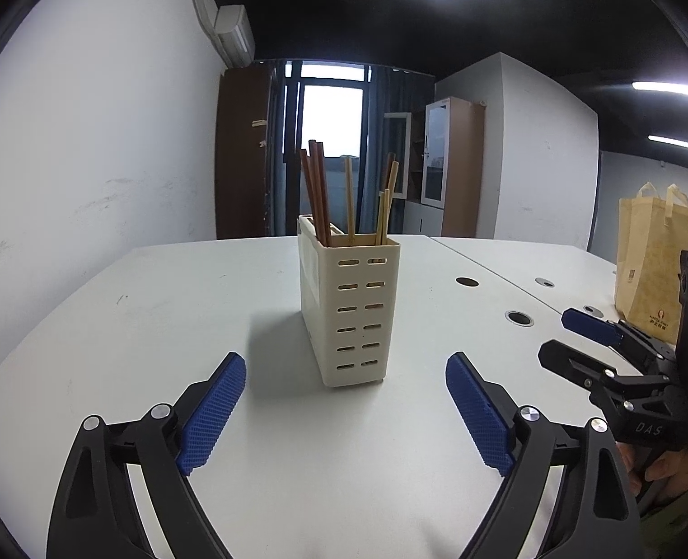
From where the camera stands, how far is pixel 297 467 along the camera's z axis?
0.633ft

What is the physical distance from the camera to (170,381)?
0.271m

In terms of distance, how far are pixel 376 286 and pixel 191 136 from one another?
1.790 metres

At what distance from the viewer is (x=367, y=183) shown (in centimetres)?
316.6

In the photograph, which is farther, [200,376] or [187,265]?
[187,265]

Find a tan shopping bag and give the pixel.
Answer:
[652,274]

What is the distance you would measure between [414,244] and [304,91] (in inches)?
115.79

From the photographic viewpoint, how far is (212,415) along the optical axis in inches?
3.19

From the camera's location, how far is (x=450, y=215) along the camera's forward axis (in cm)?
232.9

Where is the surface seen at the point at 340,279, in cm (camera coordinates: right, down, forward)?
(-0.3, 0.0, 24.6)

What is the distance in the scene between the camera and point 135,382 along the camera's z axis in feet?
0.836

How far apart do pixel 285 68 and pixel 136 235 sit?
9.439ft

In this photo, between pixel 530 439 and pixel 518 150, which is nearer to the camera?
pixel 530 439

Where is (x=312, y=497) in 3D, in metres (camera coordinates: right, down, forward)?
(-0.025, 0.170, 0.166)

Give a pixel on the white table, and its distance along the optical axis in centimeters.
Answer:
(160, 310), 43.0 centimeters

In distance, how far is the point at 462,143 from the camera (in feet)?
6.903

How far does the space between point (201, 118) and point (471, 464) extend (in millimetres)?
2160

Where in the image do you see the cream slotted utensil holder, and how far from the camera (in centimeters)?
(350, 315), 26.0 centimeters

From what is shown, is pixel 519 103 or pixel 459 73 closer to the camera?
pixel 519 103

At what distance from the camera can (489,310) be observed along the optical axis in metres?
0.488
